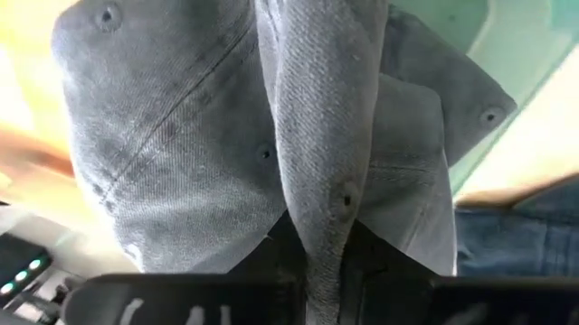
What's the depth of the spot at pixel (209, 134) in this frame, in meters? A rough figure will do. 0.10 meters
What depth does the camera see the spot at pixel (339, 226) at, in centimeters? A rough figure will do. 7 centimeters
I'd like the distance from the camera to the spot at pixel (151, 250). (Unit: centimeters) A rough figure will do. 11 centimeters
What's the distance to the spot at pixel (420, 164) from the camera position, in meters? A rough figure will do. 0.11 meters
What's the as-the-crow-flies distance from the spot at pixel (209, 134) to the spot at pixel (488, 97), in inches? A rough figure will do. 5 inches
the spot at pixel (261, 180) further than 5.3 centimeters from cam yes
